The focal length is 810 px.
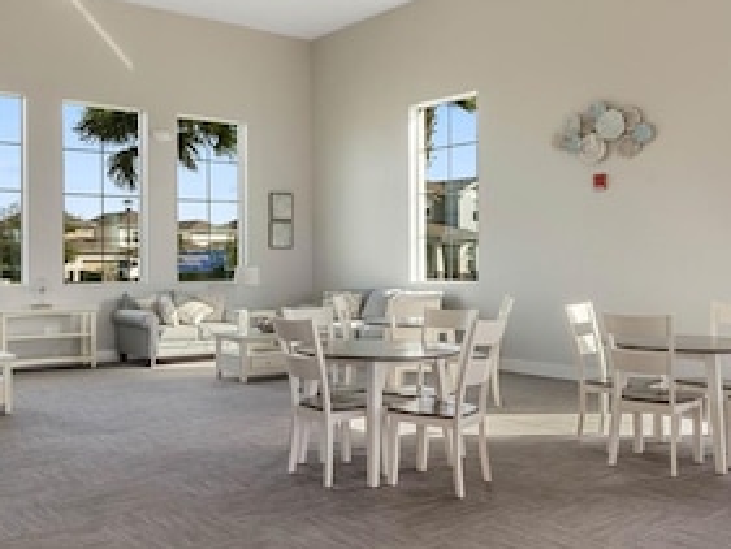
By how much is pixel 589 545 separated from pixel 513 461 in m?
1.43

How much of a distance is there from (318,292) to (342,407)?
23.4 feet

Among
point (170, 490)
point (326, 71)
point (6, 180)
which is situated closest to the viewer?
point (170, 490)

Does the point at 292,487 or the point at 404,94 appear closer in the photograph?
the point at 292,487

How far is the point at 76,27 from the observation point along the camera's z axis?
31.0 feet

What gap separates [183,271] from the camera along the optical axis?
1051cm

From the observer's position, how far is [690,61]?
24.5 ft

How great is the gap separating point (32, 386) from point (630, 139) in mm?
6219

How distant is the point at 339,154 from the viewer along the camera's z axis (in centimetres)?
1124

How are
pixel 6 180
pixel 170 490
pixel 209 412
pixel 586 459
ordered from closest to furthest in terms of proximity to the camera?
pixel 170 490
pixel 586 459
pixel 209 412
pixel 6 180

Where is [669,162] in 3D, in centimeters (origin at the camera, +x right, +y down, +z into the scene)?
(273, -102, 763)

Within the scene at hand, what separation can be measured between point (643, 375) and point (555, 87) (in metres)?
4.18

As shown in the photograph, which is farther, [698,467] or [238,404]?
[238,404]

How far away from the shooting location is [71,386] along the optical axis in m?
7.75

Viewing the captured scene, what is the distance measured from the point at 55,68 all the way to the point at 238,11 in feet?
8.06

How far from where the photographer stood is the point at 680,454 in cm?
531

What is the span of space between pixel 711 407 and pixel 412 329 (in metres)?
2.65

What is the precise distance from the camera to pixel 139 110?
9.99 metres

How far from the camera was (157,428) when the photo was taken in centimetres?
587

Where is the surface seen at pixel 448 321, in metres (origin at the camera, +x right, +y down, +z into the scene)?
(0.55, 0.32, 5.66)

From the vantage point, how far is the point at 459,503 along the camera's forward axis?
419 cm

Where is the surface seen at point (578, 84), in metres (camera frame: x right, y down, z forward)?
(2.10, -1.91, 8.32)

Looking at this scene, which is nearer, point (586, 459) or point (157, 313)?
point (586, 459)
